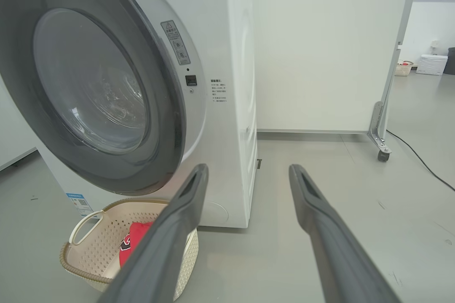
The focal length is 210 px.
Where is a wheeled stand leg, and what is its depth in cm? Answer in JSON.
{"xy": [384, 155], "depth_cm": 88.5}
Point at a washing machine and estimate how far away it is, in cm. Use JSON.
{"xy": [97, 106], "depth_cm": 49.8}
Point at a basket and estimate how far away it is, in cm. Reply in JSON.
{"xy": [89, 255], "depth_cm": 49.6}
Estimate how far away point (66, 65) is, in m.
0.445
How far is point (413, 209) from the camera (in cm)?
66.3
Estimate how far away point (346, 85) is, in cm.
91.3
